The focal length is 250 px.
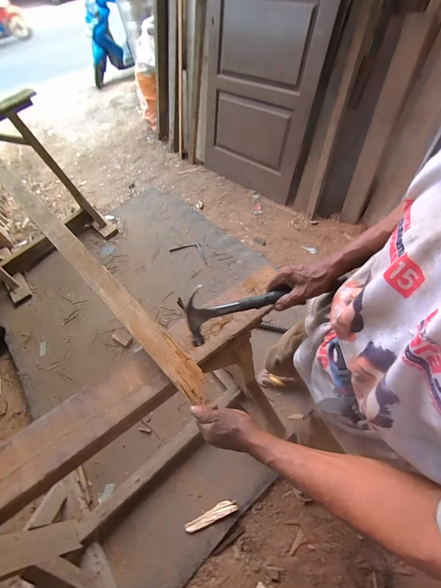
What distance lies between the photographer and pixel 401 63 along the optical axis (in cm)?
102.9

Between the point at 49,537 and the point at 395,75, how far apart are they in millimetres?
2110

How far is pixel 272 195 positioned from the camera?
184.1 centimetres

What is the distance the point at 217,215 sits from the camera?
6.198 feet

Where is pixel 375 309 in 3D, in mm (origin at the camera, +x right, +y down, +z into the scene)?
(171, 17, 281)

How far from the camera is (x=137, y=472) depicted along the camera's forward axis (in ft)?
3.365

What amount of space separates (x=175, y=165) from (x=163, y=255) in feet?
3.393

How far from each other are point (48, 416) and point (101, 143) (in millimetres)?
2521

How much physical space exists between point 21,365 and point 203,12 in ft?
6.659

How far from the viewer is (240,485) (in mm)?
1022

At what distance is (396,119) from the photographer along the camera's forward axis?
114.2cm

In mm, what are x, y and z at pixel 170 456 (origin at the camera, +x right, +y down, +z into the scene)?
(-200, 655, 1029)

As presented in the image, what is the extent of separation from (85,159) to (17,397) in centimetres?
203.8

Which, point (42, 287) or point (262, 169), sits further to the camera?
point (262, 169)

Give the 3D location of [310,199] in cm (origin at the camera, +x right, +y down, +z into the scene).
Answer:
(58.8, -61.3, 166.0)

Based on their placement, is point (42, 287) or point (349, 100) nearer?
point (349, 100)

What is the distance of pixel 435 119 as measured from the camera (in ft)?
3.775

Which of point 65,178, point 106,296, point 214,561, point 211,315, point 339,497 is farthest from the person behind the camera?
point 65,178

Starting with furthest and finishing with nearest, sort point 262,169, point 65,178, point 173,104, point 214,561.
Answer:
point 173,104
point 262,169
point 65,178
point 214,561

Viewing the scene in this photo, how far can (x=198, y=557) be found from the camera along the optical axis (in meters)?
0.912

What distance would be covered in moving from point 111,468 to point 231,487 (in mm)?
504

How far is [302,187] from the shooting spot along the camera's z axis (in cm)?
163.7
